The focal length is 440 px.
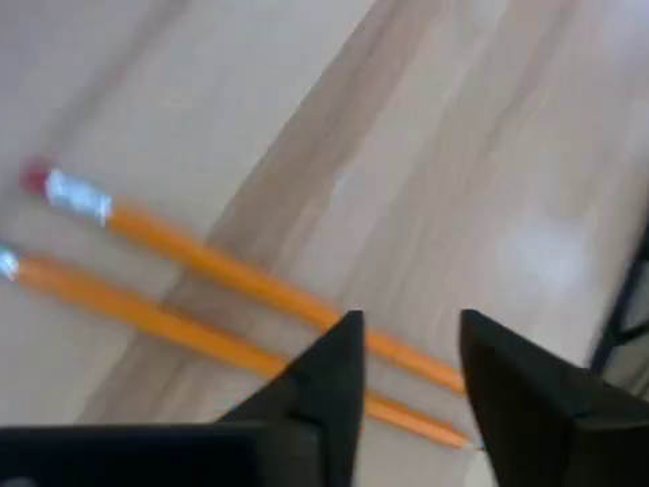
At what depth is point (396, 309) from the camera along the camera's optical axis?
0.167m

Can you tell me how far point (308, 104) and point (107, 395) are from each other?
0.360 ft

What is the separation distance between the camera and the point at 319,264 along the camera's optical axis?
6.09 inches

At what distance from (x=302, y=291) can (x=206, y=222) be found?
0.039 m

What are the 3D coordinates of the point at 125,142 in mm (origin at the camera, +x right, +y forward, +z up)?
(-57, 132, 29)

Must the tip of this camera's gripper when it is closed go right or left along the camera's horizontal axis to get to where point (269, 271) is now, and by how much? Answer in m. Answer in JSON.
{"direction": "left", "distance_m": 0.039}

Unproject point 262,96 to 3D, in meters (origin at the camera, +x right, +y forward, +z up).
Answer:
(-0.020, 0.147, 0.048)

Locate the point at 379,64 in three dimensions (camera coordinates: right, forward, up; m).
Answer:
(0.021, 0.164, 0.068)

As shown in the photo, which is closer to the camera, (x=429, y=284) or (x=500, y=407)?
(x=500, y=407)

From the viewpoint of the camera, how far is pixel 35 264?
0.121 m

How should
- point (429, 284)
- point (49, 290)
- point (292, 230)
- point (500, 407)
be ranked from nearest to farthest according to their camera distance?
point (500, 407) < point (49, 290) < point (292, 230) < point (429, 284)

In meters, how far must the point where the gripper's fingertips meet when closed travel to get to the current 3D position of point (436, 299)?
0.071

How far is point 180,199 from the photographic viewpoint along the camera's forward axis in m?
0.137

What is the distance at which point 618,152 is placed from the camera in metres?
0.222

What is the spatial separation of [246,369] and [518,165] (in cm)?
14.5

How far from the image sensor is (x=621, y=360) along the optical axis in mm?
223

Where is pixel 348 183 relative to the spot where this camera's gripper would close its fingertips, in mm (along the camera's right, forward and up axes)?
(-12, 51, 42)

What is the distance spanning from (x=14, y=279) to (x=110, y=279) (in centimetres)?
2.2

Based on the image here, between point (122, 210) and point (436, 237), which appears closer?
point (122, 210)

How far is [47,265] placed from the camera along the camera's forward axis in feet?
0.400

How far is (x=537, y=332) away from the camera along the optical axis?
0.645 ft

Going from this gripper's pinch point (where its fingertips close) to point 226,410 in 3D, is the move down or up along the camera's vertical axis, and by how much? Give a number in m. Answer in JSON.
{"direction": "down", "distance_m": 0.033}

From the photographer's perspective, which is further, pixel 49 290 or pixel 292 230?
pixel 292 230

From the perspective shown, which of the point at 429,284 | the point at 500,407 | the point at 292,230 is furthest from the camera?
the point at 429,284

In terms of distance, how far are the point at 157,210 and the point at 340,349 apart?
8.0 centimetres

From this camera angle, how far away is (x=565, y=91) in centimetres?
20.5

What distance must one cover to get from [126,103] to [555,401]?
0.131 m
